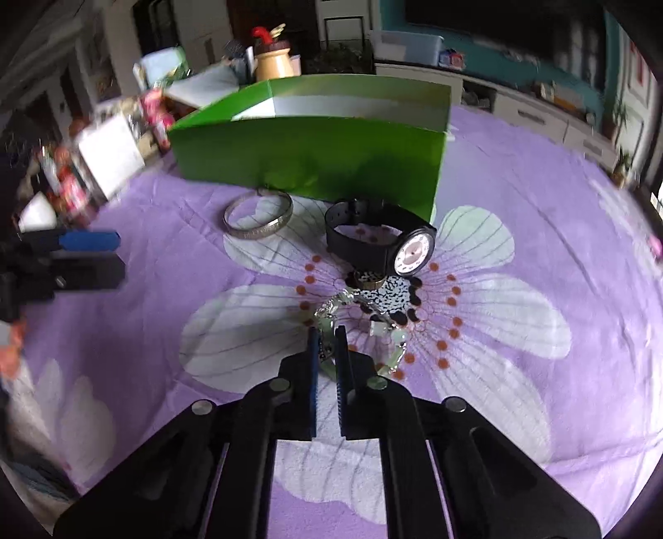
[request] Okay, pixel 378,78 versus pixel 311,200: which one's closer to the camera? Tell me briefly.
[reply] Depth-wise, of pixel 378,78 and pixel 311,200, the nearer is pixel 311,200.
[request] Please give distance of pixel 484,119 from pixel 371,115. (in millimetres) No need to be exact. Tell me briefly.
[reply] The 3D distance between pixel 484,119 and pixel 371,115 comes to 239 mm.
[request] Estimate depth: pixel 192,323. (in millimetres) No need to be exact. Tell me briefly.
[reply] In camera coordinates, pixel 192,323 has a depth of 144 mm.
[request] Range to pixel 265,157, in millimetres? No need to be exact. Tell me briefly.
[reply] Pixel 265,157 lies at roughly 188 mm from the camera.
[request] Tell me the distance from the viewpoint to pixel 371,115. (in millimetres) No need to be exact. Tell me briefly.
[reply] The photo places pixel 371,115 at a depth of 305 mm.
